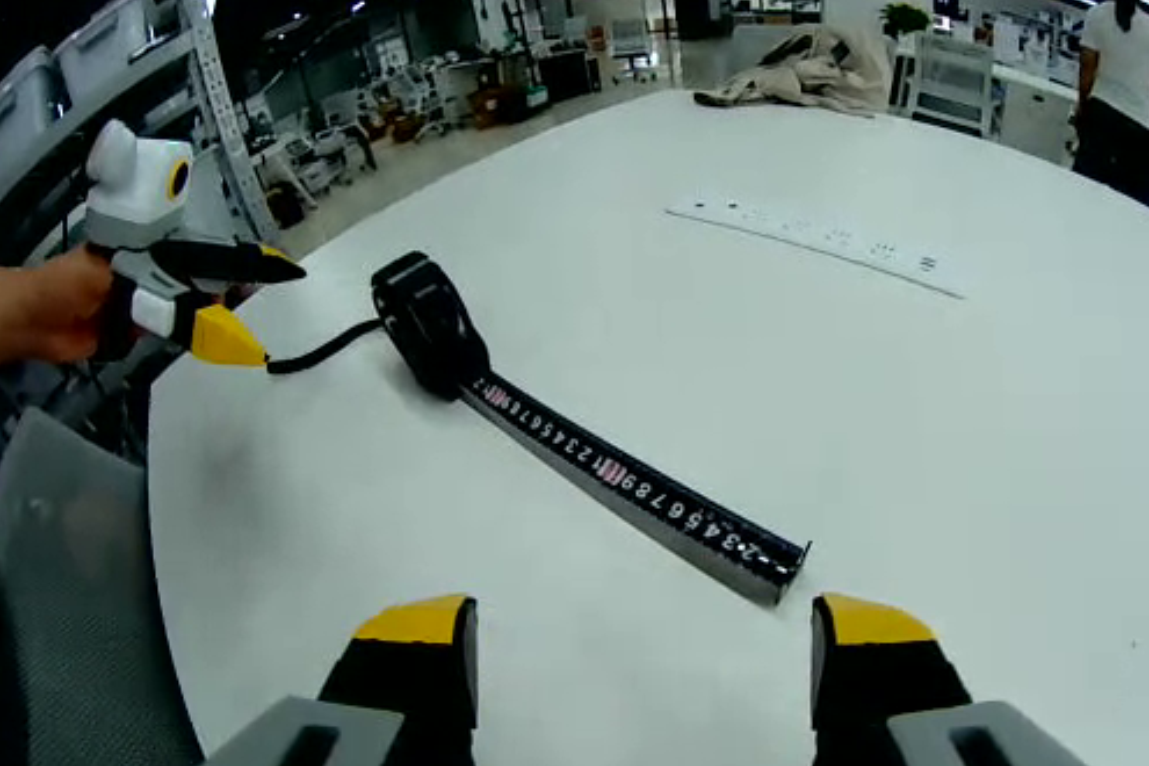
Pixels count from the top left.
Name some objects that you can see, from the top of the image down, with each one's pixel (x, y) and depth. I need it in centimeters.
1. green potted plant: [897, 19], 259.8 cm
2. white office chair: [630, 38], 515.3 cm
3. beige cloth: [818, 66], 85.6 cm
4. white office chair: [952, 84], 209.7 cm
5. white ruler: [890, 256], 38.5 cm
6. black tape measure: [418, 307], 27.5 cm

